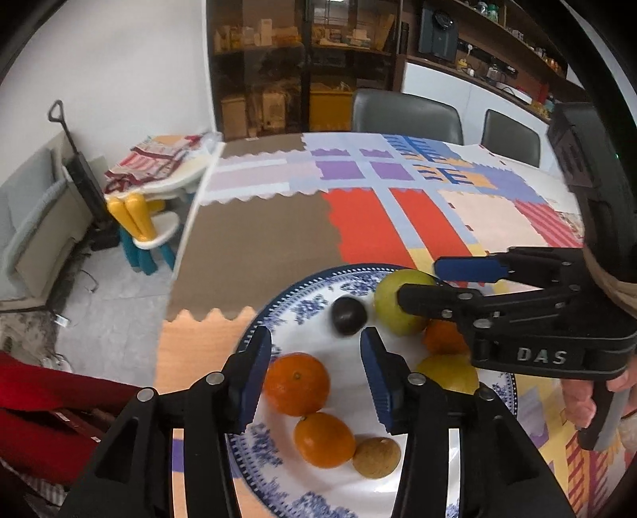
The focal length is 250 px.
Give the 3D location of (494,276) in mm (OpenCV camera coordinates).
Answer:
(125, 4, 138)

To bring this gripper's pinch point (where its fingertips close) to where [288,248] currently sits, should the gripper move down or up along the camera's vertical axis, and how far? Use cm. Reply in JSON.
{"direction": "up", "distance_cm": 5.7}

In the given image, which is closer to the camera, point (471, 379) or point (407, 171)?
point (471, 379)

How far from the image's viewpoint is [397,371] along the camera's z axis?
0.270 ft

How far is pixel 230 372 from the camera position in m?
0.082

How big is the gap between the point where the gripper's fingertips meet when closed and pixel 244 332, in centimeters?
5.9

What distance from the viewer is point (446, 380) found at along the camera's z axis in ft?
0.364

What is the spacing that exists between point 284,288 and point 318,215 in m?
0.108

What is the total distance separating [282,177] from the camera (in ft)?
1.093

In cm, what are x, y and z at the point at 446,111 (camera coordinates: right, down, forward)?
(38.2, -46.5, 52.8)

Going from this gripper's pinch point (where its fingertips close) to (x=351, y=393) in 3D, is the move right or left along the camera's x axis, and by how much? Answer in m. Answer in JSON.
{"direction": "right", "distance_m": 0.024}

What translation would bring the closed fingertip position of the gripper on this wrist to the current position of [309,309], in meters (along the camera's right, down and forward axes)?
(-0.004, -0.006, 0.052)

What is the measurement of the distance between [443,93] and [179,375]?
1.322 metres

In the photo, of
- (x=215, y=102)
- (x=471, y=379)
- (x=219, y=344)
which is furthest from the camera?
(x=215, y=102)

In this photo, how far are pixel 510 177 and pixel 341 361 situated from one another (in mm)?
628

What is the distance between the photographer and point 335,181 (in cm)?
33.0

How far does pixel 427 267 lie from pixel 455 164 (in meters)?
0.349

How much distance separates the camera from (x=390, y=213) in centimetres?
28.5

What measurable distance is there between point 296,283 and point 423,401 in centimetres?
14.0

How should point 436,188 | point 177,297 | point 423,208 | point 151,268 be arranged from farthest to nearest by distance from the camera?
point 151,268 → point 436,188 → point 423,208 → point 177,297

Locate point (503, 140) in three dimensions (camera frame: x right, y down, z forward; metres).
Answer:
(0.742, -0.516, 0.653)

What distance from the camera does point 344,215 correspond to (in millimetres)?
277

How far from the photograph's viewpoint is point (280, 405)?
0.120m

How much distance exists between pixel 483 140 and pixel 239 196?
3.034 feet

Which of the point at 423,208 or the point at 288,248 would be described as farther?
the point at 423,208

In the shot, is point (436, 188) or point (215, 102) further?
point (215, 102)

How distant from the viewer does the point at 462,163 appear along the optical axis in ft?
1.427
